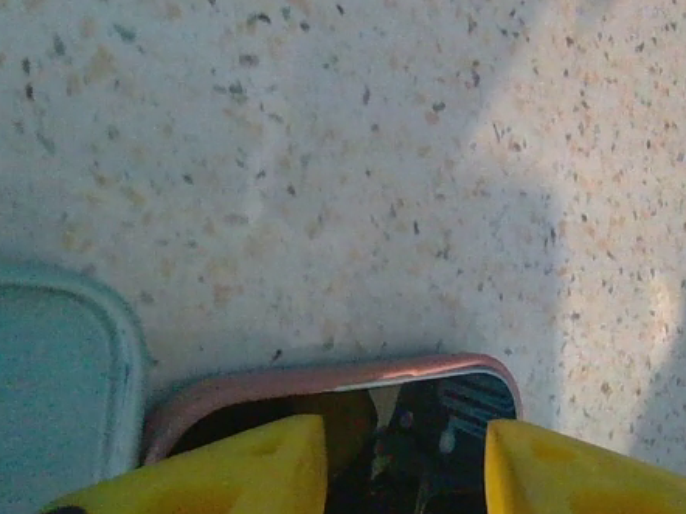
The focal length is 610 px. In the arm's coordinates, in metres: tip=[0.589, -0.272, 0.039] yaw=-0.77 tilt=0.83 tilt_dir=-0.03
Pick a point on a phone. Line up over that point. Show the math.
Phone: at (418, 460)
Going straight down, the gripper lands at: (354, 431)
Gap right in the picture ≈ 0.013 m
Gap up in the picture ≈ -0.008 m
Picture right, in the arm's axes = (cos(yaw), sin(yaw)) = (cos(-0.77), sin(-0.77)) = (0.718, -0.696)
Picture up, in the arm's axes = (-sin(yaw), cos(yaw)) = (0.696, 0.718)
Move = gap right × picture right + gap up × picture up = 0.013 × (0.718, -0.696) + (-0.008) × (0.696, 0.718) = (0.004, -0.015) m
Goal = tip + move = (0.589, -0.272) + (0.004, -0.015) = (0.593, -0.287) m
Length of the move = √(0.004² + (-0.015)²) = 0.016 m
Already lined up (within 0.02 m)? 0.016 < 0.02, so yes
